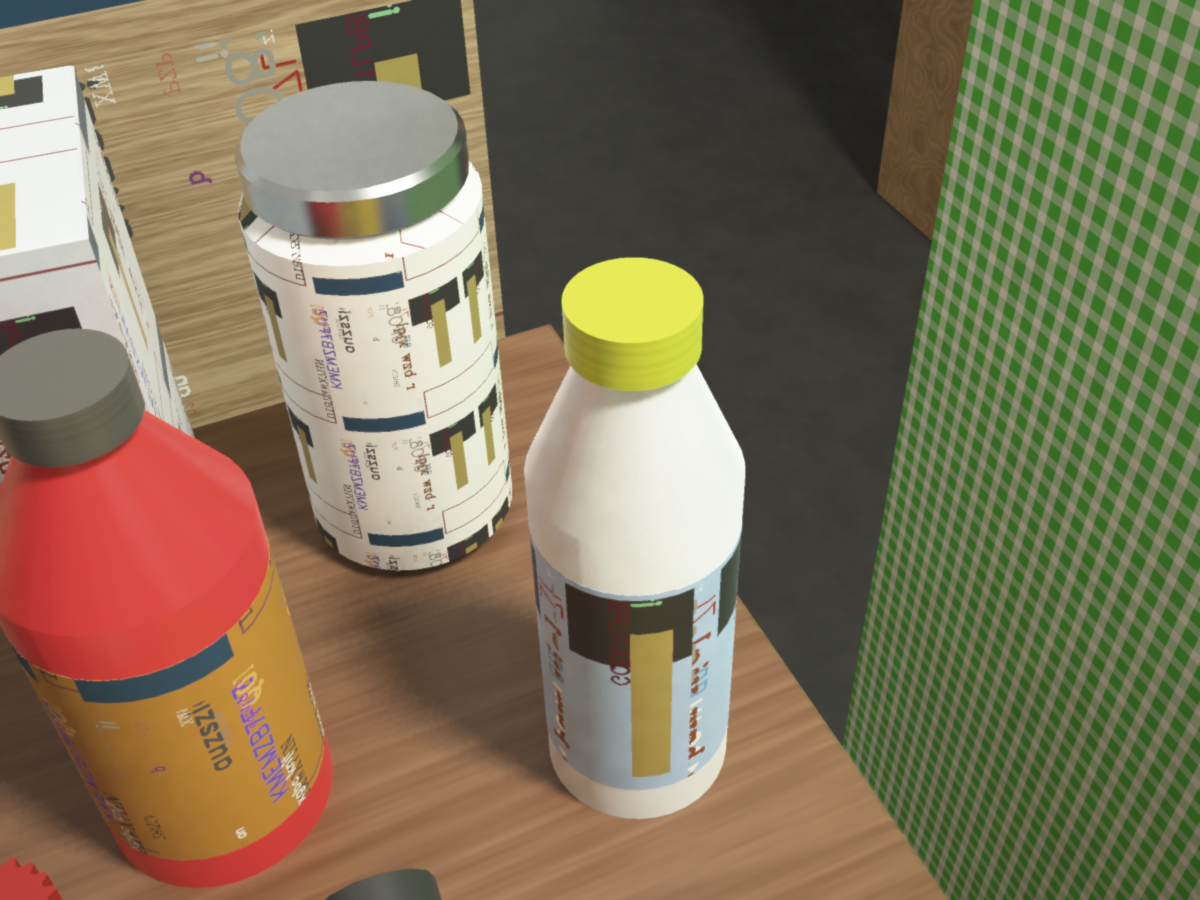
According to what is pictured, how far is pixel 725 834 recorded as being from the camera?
1.199ft

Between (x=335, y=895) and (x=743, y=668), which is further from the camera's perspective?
(x=743, y=668)

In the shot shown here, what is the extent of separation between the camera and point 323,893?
0.356 m

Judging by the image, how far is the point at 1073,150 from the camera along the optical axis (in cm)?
51.1

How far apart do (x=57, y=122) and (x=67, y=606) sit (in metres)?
0.132

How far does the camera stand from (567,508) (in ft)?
0.965

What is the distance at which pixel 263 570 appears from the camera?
0.313 meters

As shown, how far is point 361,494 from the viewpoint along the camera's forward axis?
410mm

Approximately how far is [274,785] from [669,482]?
0.465 ft

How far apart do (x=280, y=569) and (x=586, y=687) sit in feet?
0.502

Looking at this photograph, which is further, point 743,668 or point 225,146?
point 225,146

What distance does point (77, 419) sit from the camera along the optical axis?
0.869 feet

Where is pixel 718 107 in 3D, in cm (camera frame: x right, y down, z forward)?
(18.9, -54.6, 207.8)

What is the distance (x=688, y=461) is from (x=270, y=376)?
0.372 m

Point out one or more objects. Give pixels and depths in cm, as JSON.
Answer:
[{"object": "jar", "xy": [380, 317], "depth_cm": 36.2}]

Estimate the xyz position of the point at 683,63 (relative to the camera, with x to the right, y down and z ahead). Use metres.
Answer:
(0.140, -0.649, 2.189)

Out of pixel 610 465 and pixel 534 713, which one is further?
pixel 534 713

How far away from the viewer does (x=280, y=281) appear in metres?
0.360
